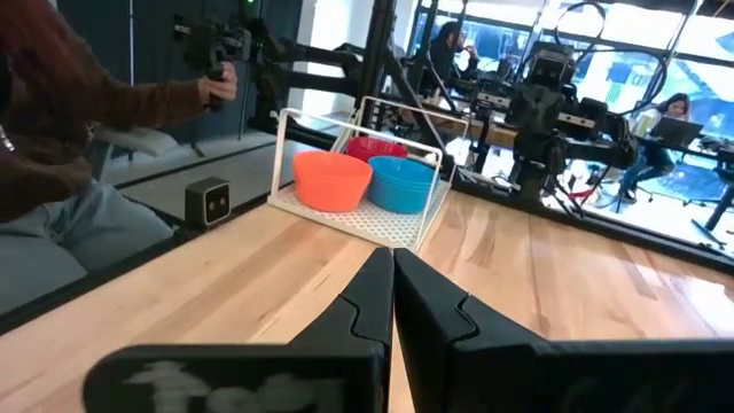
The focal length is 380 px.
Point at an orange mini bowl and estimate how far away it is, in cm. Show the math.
Location: (333, 179)
Opposite edges: (295, 181), (369, 181)
Span in pixels = 369 - 295 = 74 px
Physical span ≈ 10.9 cm
Depth = focal length × physical span / span in pixels = 380 × 10.9 / 74 = 56.0 cm
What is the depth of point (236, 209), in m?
0.489
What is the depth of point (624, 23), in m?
4.351
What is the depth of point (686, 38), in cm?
409.1
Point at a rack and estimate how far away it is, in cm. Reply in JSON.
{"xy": [393, 230], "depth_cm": 53.2}
